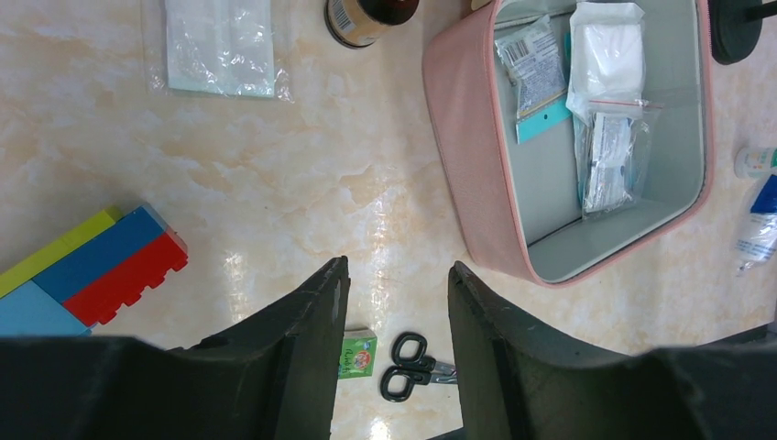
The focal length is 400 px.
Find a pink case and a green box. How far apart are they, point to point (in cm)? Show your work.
Pink case: pixel (460, 82), depth ~ 28.6 cm
Green box: pixel (360, 341), depth ~ 31.4 cm
Offset in the image plane ~ 20.9 cm
Depth offset = 31.4 - 28.6 = 2.8 cm
Straight-line distance = sqrt(offset in the image plane**2 + depth offset**2) = sqrt(20.9**2 + 2.8**2) = 21.1 cm
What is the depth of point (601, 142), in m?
0.388
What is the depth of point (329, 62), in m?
0.293
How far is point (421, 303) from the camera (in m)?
0.356
